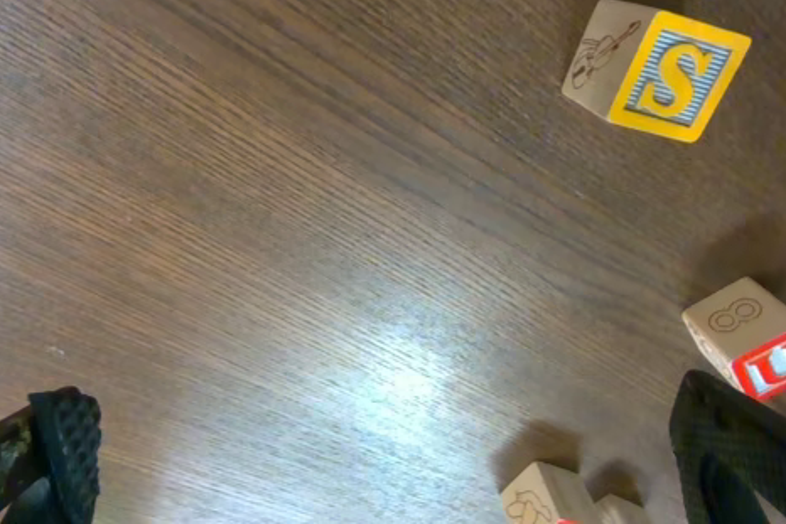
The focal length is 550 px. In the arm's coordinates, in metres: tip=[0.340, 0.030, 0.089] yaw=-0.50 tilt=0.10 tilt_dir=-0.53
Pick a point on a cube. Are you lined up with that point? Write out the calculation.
Cube: at (658, 61)
Spot straight below the gripper: (337, 190)
Gap right in the picture ~ 0.083 m
Gap up in the picture ~ 0.049 m
Picture right, in the arm's axes = (cos(yaw), sin(yaw)) = (cos(-0.50), sin(-0.50)) = (0.878, -0.479)
Picture up, in the arm's axes = (-sin(yaw), cos(yaw)) = (0.479, 0.878)
Move = gap right * picture right + gap up * picture up = 0.083 * (0.878, -0.479) + 0.049 * (0.479, 0.878) = (0.096, 0.003) m
Target = tip + move = (0.340, 0.030) + (0.096, 0.003) = (0.436, 0.033) m
Length of the move = sqrt(0.096**2 + 0.003**2) = 0.096 m
Lined up (within 0.02 m)? 0.096 >= 0.02, so no
